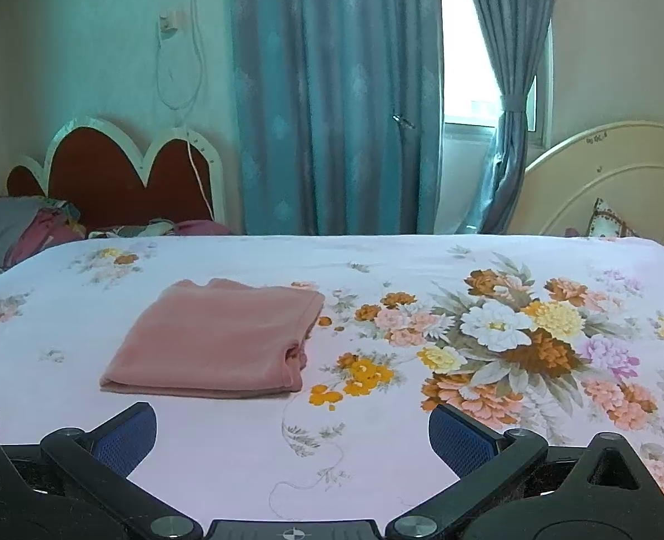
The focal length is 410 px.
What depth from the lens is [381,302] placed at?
684 millimetres

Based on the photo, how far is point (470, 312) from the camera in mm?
657

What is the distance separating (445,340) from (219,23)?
1.73 meters

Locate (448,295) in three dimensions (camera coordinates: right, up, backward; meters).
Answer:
(0.206, -0.042, -0.709)

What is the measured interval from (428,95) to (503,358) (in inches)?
50.68

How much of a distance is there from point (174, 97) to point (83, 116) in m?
0.56

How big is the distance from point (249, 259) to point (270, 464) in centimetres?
54.9

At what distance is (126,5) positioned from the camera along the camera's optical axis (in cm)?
155.8

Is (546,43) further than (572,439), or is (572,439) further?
(546,43)

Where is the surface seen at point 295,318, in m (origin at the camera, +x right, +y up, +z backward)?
(-0.052, -0.071, -0.599)

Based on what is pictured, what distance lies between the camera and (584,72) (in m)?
1.49

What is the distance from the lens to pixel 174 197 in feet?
6.10

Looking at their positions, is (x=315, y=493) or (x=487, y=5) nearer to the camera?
(x=315, y=493)

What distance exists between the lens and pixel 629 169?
155.0 centimetres

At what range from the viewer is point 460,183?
1.76m

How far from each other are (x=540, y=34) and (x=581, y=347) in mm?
1492

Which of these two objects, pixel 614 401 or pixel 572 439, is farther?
pixel 614 401

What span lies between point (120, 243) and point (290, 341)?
2.318ft

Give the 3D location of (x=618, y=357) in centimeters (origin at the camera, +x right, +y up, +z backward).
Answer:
(44.9, -12.1, -51.9)

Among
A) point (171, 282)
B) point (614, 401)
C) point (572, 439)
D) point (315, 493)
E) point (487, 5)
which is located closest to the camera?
point (315, 493)

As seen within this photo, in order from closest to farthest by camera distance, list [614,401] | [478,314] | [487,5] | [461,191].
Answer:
[614,401] → [478,314] → [487,5] → [461,191]

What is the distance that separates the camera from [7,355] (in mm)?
501

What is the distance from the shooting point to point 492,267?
818 mm
